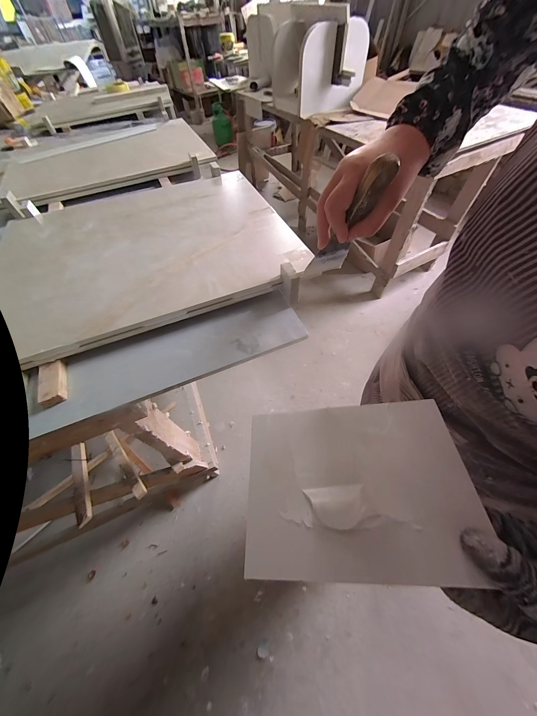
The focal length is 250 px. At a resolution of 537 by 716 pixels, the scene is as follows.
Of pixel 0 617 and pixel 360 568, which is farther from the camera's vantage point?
pixel 0 617

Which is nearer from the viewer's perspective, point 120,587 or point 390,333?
point 120,587

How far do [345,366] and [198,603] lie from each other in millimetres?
1129

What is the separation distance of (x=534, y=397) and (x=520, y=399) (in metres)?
0.01

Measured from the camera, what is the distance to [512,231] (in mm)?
201

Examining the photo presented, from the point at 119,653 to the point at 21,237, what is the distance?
1221mm

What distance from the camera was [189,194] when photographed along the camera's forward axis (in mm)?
561

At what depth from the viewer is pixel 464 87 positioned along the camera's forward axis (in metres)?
0.24

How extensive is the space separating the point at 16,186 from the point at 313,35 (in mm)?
1407

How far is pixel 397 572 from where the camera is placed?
0.19 m

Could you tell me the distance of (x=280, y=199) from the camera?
89.14 inches

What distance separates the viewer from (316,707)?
2.288ft

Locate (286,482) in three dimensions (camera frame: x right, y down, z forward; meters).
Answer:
(0.018, 0.126, 0.249)

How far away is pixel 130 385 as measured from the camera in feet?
1.10

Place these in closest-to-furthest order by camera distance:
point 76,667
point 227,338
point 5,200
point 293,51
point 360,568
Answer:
point 360,568 → point 227,338 → point 5,200 → point 76,667 → point 293,51

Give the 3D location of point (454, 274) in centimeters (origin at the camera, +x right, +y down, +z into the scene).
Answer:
(18.4, -8.3, 24.3)

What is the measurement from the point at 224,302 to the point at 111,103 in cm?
119.9

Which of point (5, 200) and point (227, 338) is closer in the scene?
point (227, 338)

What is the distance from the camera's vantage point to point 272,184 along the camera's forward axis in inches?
91.49

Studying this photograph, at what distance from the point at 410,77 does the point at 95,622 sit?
283.7 centimetres

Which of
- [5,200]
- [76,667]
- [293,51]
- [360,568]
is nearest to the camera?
[360,568]

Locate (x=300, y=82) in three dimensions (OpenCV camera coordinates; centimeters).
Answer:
(17.1, -145.9, 130.1)

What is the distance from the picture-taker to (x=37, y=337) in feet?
1.10
